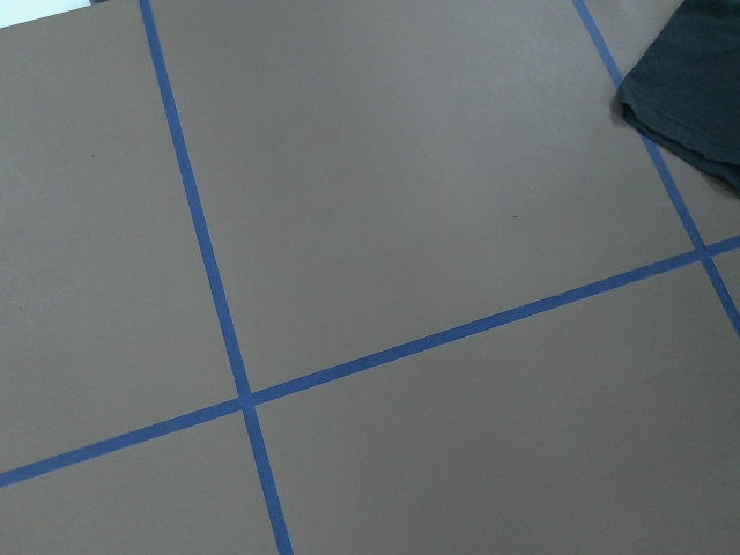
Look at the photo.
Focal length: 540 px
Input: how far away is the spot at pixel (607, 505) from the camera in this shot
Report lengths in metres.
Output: 0.409
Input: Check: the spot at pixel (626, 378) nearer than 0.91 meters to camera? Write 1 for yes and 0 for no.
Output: 1
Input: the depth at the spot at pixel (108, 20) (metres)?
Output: 0.505
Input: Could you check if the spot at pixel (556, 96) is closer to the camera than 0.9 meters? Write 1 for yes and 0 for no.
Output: 1
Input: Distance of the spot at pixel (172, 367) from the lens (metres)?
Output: 0.427
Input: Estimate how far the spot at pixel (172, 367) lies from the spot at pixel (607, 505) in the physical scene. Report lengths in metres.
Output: 0.353
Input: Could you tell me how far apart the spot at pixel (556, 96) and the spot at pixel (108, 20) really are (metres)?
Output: 0.426
